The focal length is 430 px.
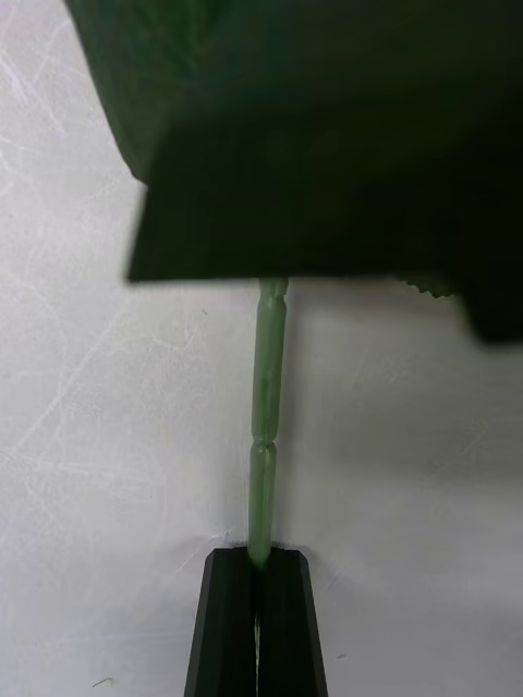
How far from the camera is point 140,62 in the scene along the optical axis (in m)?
0.075

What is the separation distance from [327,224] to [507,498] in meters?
0.073

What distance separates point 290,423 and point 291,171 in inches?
2.06

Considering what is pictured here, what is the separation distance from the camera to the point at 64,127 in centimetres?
8.6

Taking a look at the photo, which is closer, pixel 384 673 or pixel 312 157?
pixel 312 157

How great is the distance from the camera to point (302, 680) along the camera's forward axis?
0.072 m

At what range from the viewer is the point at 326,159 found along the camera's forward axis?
7.5cm

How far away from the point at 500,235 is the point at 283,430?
58mm

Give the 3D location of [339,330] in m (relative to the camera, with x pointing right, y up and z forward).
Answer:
(0.017, 0.004, 0.090)

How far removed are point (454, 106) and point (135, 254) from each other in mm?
65

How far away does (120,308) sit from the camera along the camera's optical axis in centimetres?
9.4

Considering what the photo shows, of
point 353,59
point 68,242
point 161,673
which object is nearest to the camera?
point 353,59

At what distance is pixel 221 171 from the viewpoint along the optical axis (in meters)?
0.078

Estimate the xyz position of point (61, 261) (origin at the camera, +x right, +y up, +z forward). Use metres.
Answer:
(-0.043, 0.019, 0.092)

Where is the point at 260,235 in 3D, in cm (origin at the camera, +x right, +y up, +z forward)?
(0.0, 2.2, 8.2)

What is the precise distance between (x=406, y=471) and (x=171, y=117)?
0.087 m

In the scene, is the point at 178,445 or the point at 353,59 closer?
the point at 353,59

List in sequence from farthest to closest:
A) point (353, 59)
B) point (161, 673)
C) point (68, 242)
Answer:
1. point (161, 673)
2. point (68, 242)
3. point (353, 59)

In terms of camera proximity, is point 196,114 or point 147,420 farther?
point 147,420

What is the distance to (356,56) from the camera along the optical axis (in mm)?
70

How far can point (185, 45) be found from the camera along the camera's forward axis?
0.072 m

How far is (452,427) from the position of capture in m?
0.092
